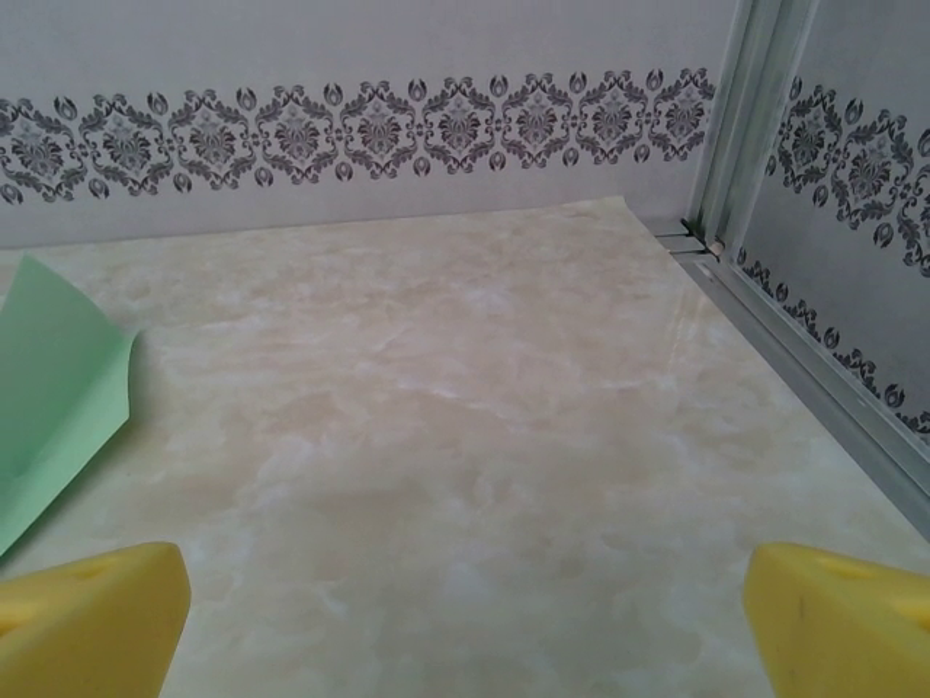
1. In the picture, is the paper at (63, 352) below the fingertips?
No.
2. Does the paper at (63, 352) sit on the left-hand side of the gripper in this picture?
Yes
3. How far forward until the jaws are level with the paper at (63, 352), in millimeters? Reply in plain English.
For the fingertips to be even with the paper at (63, 352), the arm must advance 196 mm.
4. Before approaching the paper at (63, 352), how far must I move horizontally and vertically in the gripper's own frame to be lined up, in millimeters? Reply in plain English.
Aligning the claw with the paper at (63, 352) in the gripper's own frame takes 208 mm to the left and 53 mm down.
